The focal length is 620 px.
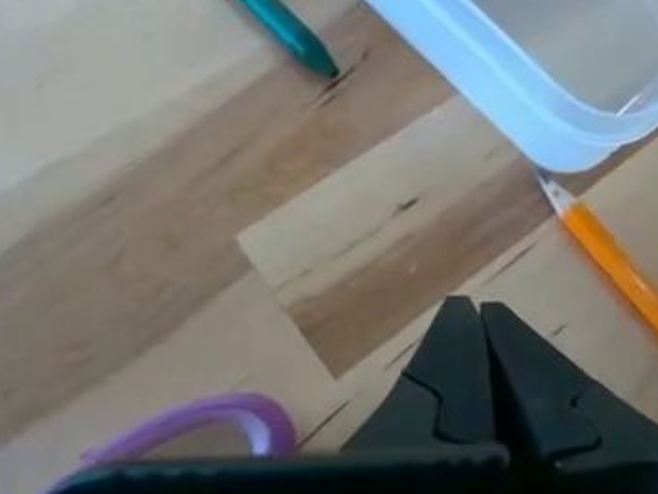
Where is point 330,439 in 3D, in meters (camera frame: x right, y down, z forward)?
(0.001, 0.043, 0.142)

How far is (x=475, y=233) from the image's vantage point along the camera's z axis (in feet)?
0.51

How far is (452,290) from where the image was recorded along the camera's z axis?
0.497 ft

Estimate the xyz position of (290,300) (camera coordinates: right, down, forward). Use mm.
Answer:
(-8, 13, 153)

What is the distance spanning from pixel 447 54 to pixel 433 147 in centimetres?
2.7

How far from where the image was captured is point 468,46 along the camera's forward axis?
5.34 inches

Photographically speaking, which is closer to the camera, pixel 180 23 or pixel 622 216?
pixel 622 216

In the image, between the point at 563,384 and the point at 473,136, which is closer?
the point at 563,384

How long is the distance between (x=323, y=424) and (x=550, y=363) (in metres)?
0.08

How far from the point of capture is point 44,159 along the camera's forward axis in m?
0.17

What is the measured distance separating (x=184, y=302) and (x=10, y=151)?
6.1cm

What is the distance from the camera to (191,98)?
174 mm

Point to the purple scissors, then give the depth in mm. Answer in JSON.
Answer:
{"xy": [184, 439], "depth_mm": 144}

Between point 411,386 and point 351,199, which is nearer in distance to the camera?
point 411,386

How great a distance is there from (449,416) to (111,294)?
11.1 centimetres

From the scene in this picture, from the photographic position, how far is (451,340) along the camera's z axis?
0.285 ft

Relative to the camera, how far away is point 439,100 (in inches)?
6.71

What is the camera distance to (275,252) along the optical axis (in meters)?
0.16
